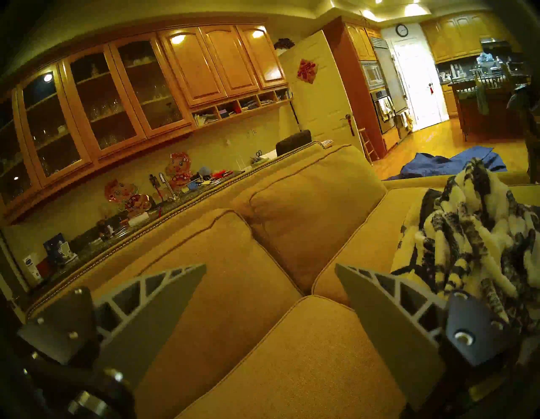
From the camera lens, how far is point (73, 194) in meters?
1.428

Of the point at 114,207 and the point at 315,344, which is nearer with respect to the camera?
the point at 315,344

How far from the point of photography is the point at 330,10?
93.24 inches

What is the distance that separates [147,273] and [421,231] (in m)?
0.502

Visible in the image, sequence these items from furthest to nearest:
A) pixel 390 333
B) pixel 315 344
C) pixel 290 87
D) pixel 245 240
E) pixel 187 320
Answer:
pixel 290 87 → pixel 245 240 → pixel 187 320 → pixel 315 344 → pixel 390 333

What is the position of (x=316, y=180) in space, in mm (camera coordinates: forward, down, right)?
(683, -100, 160)

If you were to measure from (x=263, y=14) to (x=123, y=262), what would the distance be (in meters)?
2.854

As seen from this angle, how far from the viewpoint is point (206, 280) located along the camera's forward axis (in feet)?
1.393

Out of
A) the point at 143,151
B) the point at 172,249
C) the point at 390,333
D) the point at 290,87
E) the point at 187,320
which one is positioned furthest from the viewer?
the point at 290,87

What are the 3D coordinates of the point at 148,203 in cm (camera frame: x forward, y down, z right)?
(177.1, -5.9, -109.5)

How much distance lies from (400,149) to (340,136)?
1532 mm

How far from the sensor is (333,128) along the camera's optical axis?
8.702ft

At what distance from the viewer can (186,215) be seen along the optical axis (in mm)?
647

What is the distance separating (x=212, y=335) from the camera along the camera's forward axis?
38.2 centimetres

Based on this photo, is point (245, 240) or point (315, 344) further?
point (245, 240)

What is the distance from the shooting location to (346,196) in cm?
68.1

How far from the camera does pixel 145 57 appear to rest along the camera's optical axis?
1.477m

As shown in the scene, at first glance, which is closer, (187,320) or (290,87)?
(187,320)

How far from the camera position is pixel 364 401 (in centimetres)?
21.8

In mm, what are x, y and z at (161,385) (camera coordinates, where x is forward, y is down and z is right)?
(313, 326, -201)

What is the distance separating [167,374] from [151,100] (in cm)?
190.5

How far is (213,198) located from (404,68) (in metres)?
5.324

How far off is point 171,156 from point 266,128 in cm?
123.0
